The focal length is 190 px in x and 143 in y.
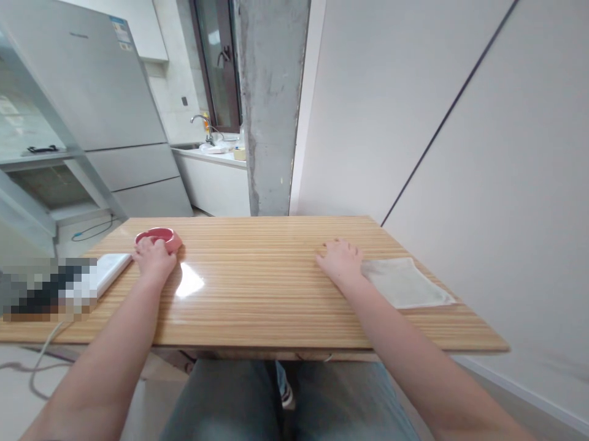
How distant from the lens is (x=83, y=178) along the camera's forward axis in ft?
4.282

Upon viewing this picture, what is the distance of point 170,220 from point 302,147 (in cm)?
60.5

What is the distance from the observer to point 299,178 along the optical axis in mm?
814

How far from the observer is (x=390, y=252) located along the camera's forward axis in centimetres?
55.3

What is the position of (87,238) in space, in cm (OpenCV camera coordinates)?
(-203.1, 23.5, 149.4)

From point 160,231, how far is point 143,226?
0.191 metres

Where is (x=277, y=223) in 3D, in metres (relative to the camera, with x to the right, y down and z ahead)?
(-0.060, 0.012, 0.623)

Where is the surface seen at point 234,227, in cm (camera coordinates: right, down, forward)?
(-19.1, 3.1, 57.8)

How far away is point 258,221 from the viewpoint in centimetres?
62.0

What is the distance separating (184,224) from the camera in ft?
1.889

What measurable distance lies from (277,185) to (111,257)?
26.10 inches

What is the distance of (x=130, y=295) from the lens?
294mm

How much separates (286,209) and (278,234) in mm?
346

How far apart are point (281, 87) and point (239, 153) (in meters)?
0.521

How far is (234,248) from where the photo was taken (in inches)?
19.80

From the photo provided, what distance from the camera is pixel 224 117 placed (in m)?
1.747

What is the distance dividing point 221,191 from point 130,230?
1.172m

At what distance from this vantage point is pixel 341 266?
15.53 inches
